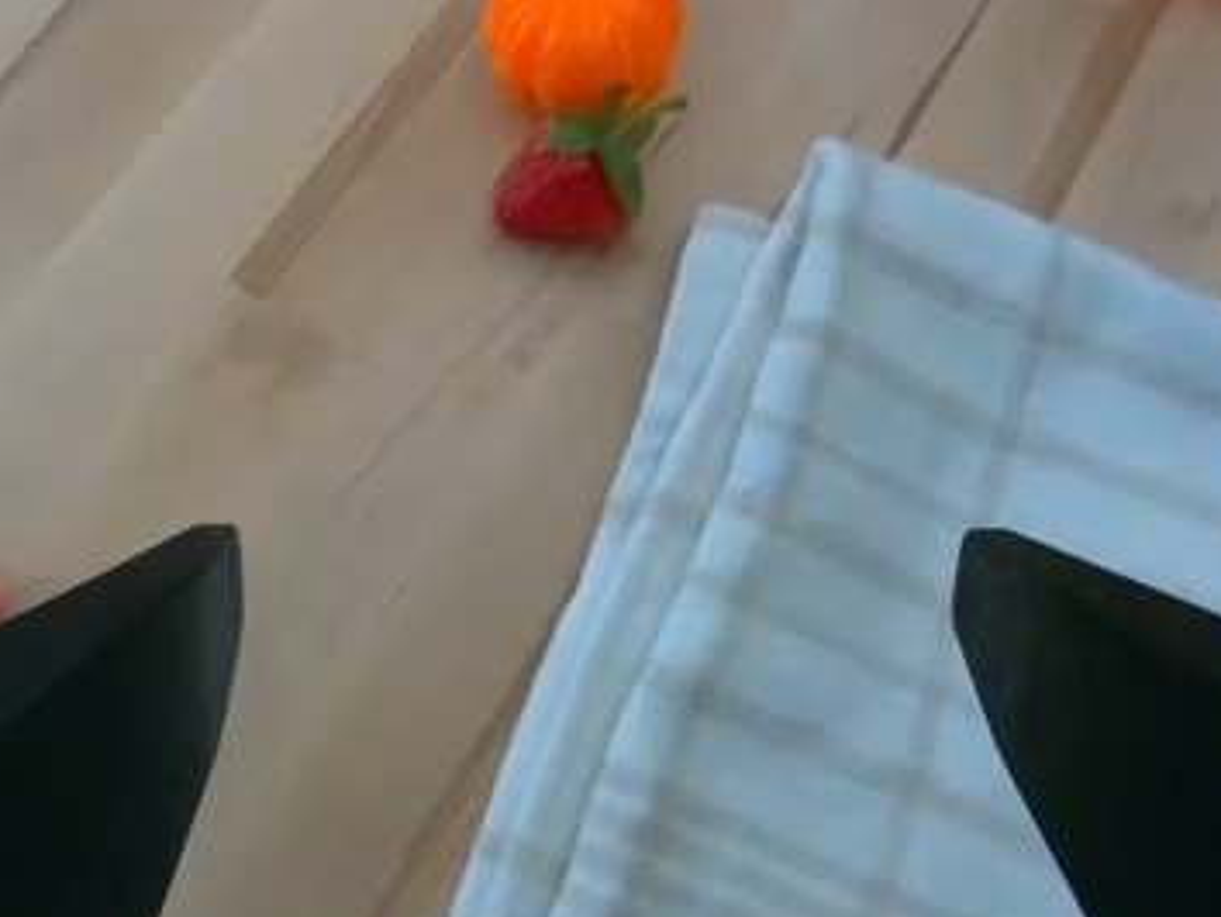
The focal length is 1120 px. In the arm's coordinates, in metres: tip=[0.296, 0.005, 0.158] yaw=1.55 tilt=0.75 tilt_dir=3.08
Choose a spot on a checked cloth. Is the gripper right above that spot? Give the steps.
Checked cloth: pixel (857, 570)
Going straight down, the gripper lands at: (528, 723)
Offset right in the picture ≈ 0.069 m
Offset up in the picture ≈ 0.030 m
Picture right, in the arm's axes = (cos(yaw), sin(yaw)) = (cos(1.55), sin(1.55)) = (0.021, 1.000)
Picture up, in the arm's axes = (-sin(yaw), cos(yaw)) = (-1.000, 0.021)
Move = offset right · picture right + offset up · picture up = 0.069 · (0.021, 1.000) + 0.030 · (-1.000, 0.021) = (-0.029, 0.070) m
Goal = tip + move = (0.296, 0.005) + (-0.029, 0.070) = (0.267, 0.075) m
Length of the move = √((-0.029)² + 0.070²) = 0.076 m
Lined up (within 0.02 m)? 0.076 ≥ 0.02, so no
